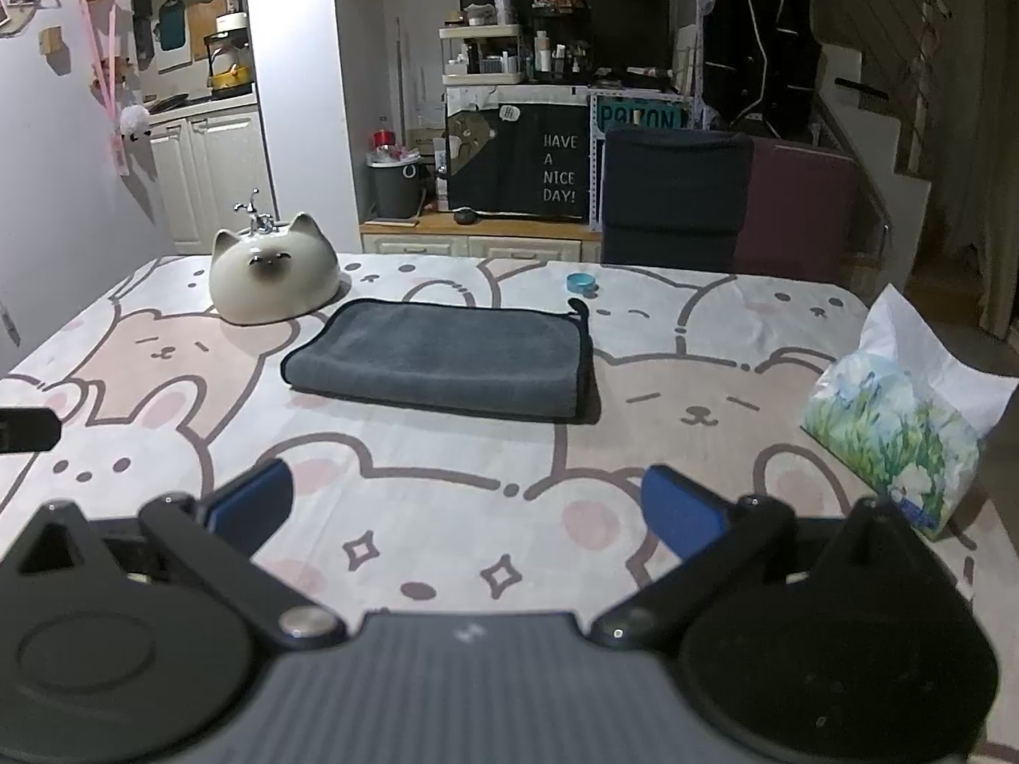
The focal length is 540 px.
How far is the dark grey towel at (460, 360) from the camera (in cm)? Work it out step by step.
Physical span ≈ 31.0 cm
Opposite edges: (284, 360), (591, 360)
Apparent span = 591 − 284 = 307 px
Depth = focal length × physical span / apparent span = 540 × 31.0 / 307 = 54.5 cm
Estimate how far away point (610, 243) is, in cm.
133.3
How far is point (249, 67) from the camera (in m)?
2.178
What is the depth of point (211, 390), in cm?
53.8
